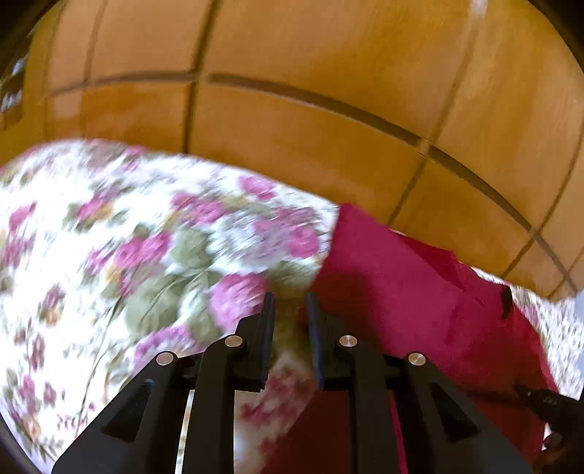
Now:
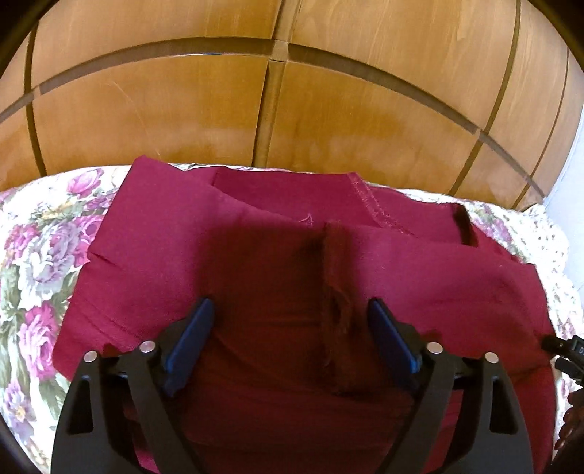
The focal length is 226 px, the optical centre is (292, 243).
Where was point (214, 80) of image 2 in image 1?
[378, 152]
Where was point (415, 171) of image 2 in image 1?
[481, 254]
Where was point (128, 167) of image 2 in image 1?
[295, 189]
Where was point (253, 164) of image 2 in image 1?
[380, 221]
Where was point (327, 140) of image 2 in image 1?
[434, 218]
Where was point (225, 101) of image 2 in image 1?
[381, 170]
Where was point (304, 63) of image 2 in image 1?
[437, 161]
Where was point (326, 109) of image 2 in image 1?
[440, 196]
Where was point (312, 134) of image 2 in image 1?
[426, 212]
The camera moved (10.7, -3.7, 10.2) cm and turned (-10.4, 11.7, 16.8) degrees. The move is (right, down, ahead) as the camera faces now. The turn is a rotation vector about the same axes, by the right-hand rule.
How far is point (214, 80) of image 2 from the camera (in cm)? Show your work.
In image 1: (378, 152)
Lens distortion: too large to triangulate
Depth: about 19.7 cm
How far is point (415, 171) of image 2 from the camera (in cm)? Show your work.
In image 1: (481, 254)
Lens distortion: too large to triangulate
Depth: about 33.8 cm
